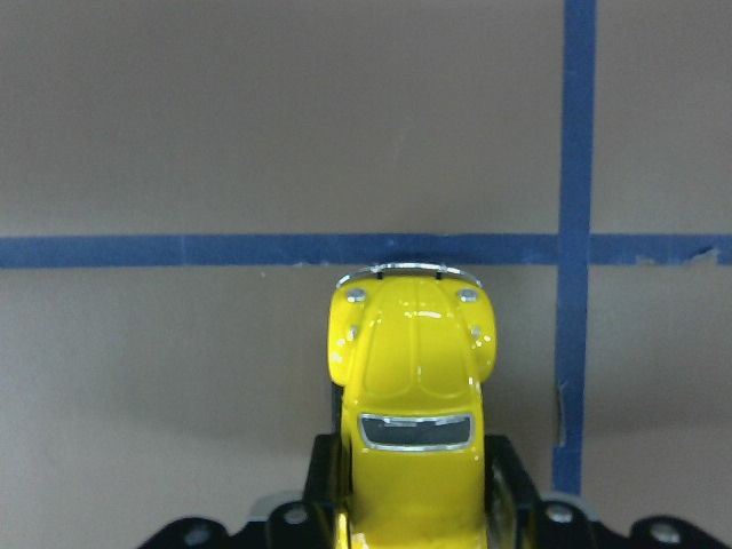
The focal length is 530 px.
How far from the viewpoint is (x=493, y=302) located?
0.555ft

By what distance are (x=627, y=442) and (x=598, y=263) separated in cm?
6.0

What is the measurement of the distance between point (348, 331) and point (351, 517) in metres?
0.04

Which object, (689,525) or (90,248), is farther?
(90,248)

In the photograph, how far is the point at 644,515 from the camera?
0.581 ft

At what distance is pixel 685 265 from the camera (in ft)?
0.56

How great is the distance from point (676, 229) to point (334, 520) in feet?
0.45

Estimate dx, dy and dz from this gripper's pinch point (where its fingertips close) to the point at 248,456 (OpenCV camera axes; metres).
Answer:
(-0.051, 0.001, 0.012)

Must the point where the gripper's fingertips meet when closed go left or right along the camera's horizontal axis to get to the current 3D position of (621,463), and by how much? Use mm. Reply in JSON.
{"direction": "right", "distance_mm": 71}

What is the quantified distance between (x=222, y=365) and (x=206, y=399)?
0.041 feet

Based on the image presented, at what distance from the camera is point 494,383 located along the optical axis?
0.563ft

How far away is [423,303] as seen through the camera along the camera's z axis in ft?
0.45

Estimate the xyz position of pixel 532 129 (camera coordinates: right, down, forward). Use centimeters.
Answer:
(5.1, -4.6, 16.5)

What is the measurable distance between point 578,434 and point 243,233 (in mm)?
126

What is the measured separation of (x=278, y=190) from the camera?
0.17m

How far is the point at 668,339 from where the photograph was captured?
0.564 feet

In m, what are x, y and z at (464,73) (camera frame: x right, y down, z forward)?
(0.029, -0.062, 0.163)

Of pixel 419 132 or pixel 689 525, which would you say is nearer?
pixel 689 525

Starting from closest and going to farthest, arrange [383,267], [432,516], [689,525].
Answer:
[689,525] < [432,516] < [383,267]

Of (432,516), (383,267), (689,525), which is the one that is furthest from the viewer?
(383,267)

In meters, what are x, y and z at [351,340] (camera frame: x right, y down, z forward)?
(-0.005, 0.017, 0.138)

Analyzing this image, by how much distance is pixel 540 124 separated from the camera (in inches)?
6.48

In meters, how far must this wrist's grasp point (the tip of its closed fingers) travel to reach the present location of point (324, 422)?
0.03

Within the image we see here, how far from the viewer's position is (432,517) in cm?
12.3

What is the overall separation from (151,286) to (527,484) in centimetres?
12.2

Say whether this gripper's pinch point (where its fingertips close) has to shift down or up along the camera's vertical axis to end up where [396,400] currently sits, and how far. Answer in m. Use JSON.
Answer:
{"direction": "up", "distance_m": 0.027}

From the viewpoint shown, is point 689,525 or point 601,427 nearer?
point 689,525
